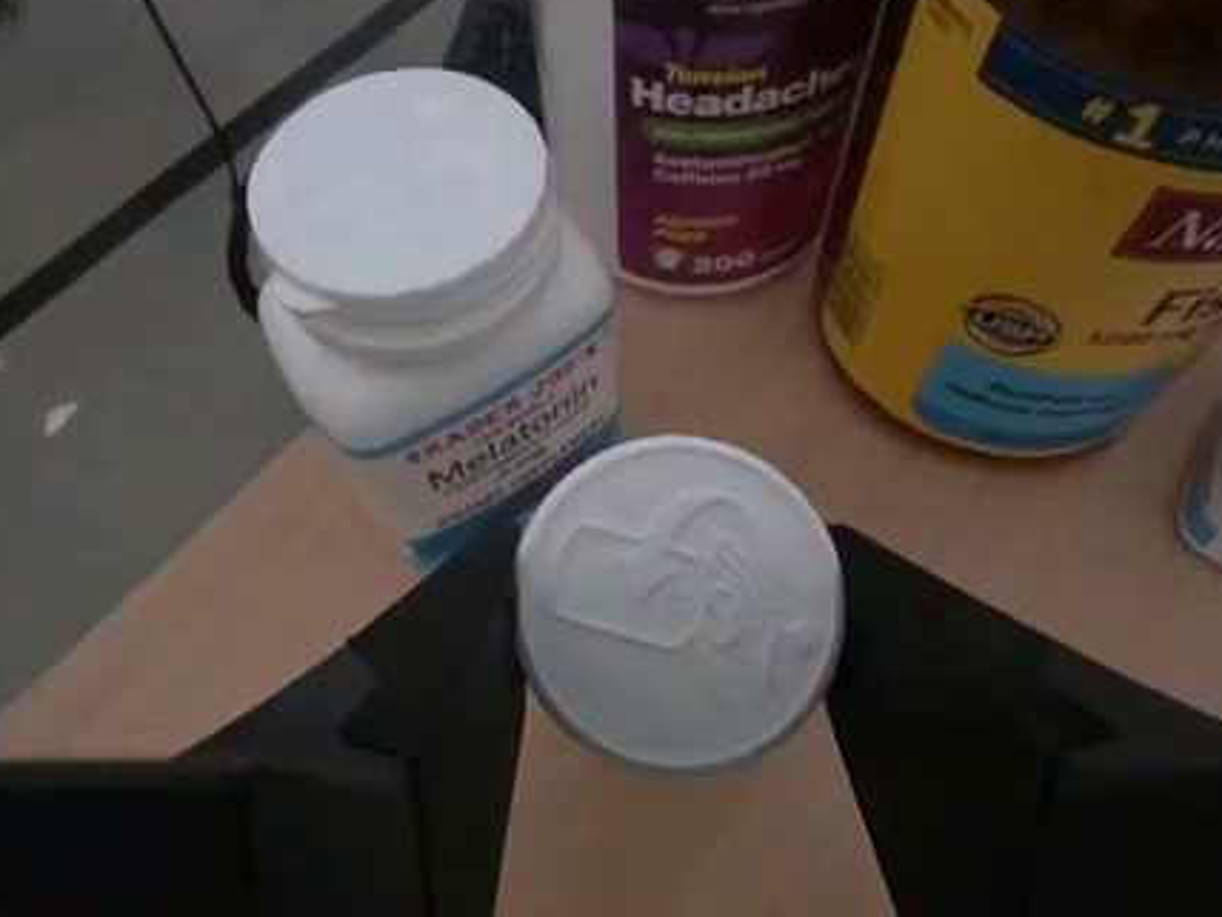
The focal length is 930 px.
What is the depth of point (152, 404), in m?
1.263
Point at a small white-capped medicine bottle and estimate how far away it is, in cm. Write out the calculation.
Pixel: (678, 598)
Edge pixels: (679, 435), (679, 769)
Span in pixels = 769 - 435 = 334 px
Actual span ≈ 3.2 cm
Depth = focal length · actual span / span in pixels = 930 · 3.2 / 334 = 8.9 cm
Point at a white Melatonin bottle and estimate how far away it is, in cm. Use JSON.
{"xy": [426, 289], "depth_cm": 10.8}
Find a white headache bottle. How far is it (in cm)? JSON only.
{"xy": [709, 61], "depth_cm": 14.5}
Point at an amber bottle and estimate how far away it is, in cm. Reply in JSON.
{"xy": [1123, 147], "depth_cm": 11.0}
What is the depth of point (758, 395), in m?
0.193
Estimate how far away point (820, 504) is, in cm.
18.2
